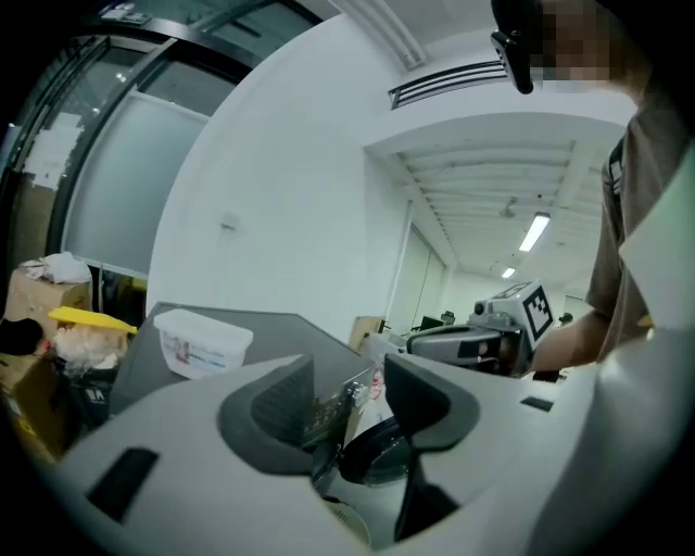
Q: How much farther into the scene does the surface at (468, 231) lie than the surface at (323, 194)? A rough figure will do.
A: 164 cm
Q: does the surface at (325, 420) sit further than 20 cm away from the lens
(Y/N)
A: Y
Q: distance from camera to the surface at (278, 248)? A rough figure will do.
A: 102 cm
